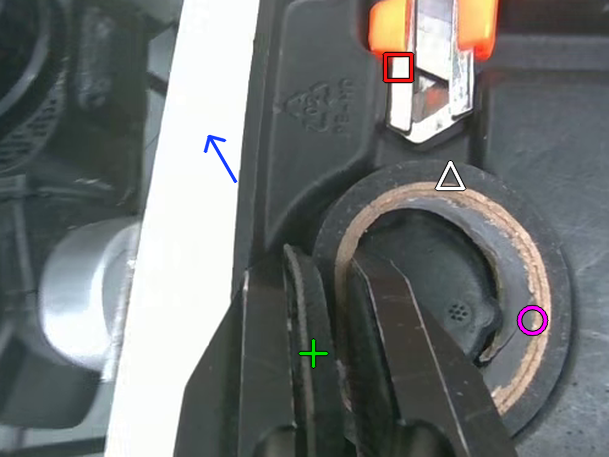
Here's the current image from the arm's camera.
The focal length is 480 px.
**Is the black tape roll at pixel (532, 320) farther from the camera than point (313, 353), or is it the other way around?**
black tape roll at pixel (532, 320)

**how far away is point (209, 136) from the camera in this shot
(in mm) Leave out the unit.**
129

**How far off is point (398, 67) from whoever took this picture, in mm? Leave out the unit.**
103

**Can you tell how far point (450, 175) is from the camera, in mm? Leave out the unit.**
95

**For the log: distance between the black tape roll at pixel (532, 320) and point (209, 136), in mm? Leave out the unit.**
89

